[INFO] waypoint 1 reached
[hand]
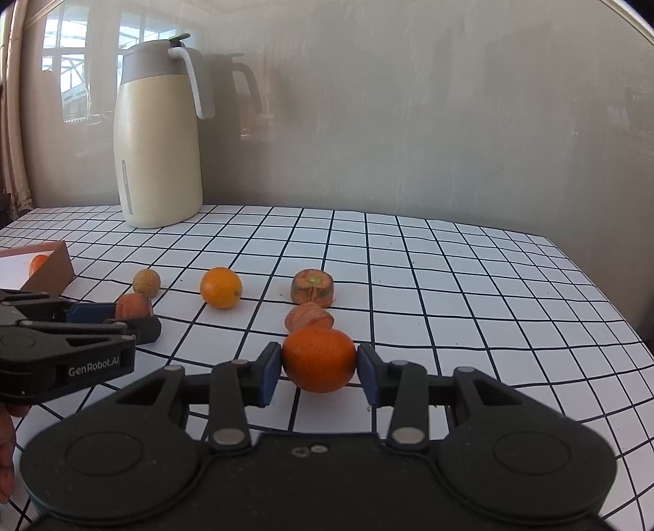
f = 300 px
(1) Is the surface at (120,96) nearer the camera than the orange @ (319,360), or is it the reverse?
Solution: orange @ (319,360)
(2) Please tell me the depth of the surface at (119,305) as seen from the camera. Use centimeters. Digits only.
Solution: 18.7
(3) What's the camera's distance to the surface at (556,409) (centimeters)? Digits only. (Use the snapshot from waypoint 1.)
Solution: 15.3
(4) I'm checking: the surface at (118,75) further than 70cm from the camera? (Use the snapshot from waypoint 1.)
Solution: Nope
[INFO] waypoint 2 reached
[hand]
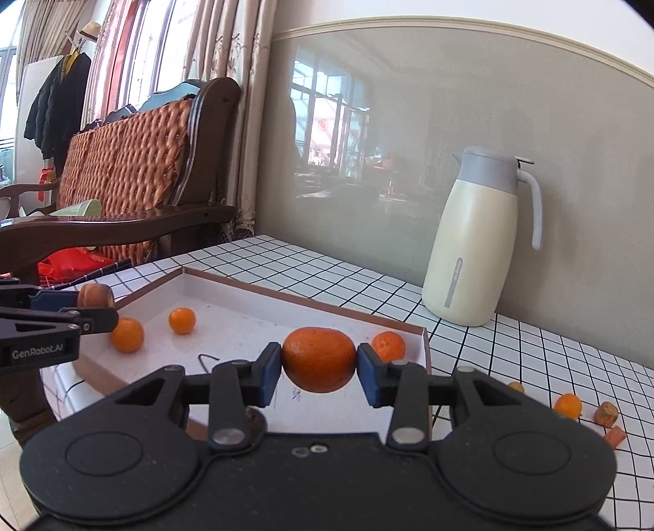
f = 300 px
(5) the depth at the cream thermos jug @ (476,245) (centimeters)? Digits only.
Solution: 39.4
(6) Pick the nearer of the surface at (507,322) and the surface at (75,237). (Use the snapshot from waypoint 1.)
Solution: surface at (507,322)
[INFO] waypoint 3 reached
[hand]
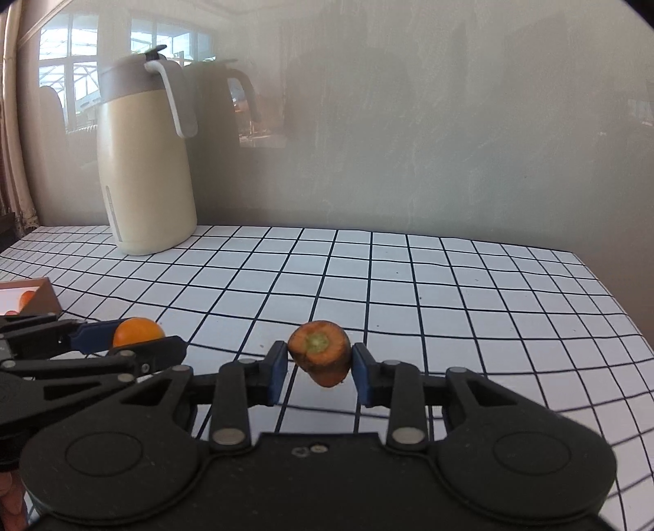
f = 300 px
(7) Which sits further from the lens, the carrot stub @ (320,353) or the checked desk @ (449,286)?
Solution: checked desk
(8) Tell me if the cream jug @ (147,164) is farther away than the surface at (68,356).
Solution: Yep
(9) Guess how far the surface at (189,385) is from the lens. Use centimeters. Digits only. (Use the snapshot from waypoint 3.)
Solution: 8.0
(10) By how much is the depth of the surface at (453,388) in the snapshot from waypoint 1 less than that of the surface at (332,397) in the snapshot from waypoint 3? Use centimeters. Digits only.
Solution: 9.9
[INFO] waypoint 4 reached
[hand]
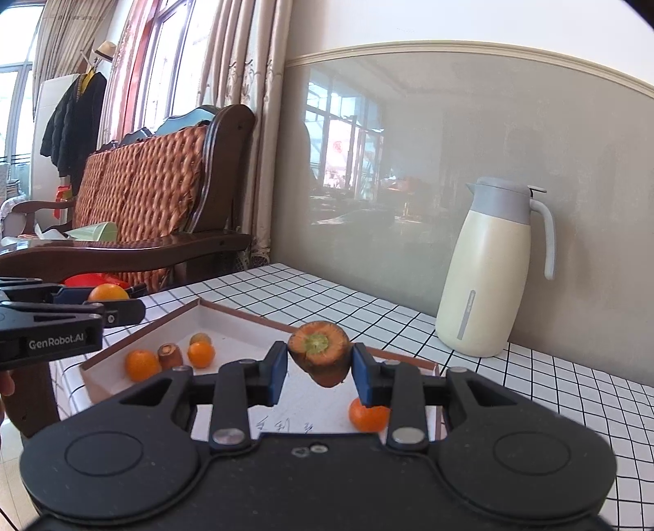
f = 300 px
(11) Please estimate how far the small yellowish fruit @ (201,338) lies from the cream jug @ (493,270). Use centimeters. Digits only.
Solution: 40.1
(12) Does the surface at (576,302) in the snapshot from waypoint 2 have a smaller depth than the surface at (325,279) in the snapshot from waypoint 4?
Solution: Yep
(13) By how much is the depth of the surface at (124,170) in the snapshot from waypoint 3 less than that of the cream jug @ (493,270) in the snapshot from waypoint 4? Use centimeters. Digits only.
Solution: 7.9
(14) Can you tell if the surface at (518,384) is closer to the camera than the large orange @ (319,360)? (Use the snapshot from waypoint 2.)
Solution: Nope
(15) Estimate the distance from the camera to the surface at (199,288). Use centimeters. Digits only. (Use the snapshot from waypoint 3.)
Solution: 29.0
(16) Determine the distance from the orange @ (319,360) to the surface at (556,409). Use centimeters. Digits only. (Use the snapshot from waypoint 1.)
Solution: 17.9
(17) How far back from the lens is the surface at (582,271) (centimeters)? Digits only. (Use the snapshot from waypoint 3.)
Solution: 29.4
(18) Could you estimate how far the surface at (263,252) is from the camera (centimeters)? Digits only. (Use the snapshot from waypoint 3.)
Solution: 34.9
